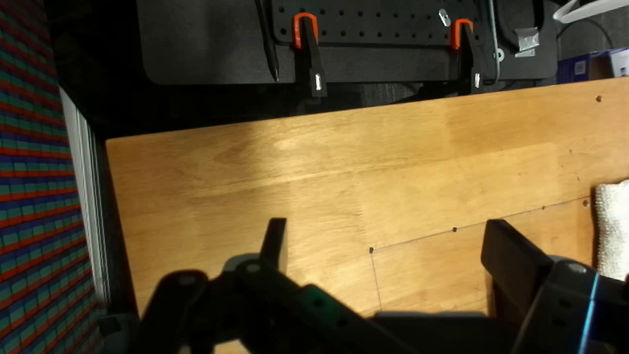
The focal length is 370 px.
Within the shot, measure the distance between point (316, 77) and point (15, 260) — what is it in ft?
2.059

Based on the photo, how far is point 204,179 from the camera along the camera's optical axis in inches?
12.79

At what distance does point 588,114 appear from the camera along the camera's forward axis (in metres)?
0.446

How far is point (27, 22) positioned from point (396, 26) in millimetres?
810

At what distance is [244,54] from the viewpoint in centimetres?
43.4

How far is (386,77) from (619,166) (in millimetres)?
316

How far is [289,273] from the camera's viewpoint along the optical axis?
1.136 ft

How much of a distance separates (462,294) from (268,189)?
244mm

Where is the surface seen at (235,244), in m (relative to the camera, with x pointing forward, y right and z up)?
(0.333, -0.071, -0.061)

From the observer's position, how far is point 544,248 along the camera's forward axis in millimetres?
432

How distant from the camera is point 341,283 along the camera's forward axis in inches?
14.20

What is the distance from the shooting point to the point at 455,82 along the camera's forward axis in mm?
526

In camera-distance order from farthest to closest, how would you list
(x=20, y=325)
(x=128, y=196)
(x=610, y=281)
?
(x=20, y=325) → (x=128, y=196) → (x=610, y=281)

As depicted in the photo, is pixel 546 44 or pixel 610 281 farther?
pixel 546 44

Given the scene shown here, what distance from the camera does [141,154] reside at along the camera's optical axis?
31.2 cm

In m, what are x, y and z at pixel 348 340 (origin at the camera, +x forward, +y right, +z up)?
(0.078, 0.007, -0.035)

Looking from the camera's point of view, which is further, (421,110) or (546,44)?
(546,44)
